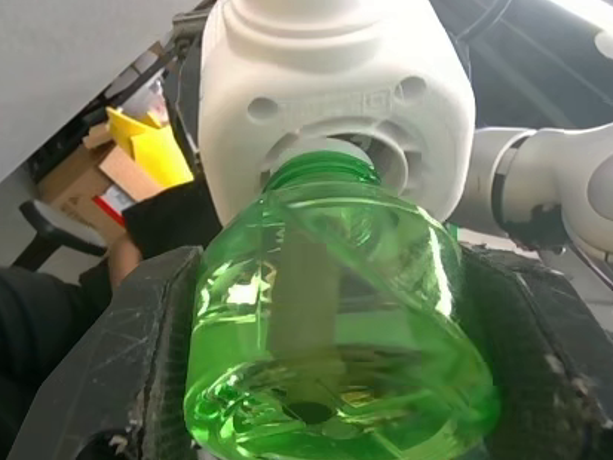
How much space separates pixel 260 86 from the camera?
0.318 ft

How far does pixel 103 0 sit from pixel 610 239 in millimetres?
679

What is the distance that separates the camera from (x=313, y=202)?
0.09 meters

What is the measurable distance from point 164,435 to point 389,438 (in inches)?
1.29

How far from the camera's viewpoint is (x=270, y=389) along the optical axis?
7.8 cm

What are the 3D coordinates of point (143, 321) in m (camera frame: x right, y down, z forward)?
(-0.021, 0.011, 0.073)

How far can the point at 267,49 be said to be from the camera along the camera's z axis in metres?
0.10

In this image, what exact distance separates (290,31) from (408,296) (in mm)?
46

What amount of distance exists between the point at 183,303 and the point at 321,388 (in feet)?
0.07

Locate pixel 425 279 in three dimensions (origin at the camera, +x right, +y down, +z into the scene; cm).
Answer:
(1.6, 0.7, 8.2)

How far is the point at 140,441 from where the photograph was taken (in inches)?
2.36

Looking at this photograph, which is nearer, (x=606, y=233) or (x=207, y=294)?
(x=207, y=294)

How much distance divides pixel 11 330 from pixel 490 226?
2.445ft

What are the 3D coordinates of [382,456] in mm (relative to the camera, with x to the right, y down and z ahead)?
(11, 33, 86)

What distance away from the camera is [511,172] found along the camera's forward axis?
0.32 meters

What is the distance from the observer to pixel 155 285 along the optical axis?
8.1cm

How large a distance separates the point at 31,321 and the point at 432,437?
2.879 feet

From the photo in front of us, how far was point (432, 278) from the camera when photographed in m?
0.08

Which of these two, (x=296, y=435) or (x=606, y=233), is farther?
(x=606, y=233)

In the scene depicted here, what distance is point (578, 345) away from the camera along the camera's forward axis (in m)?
0.07
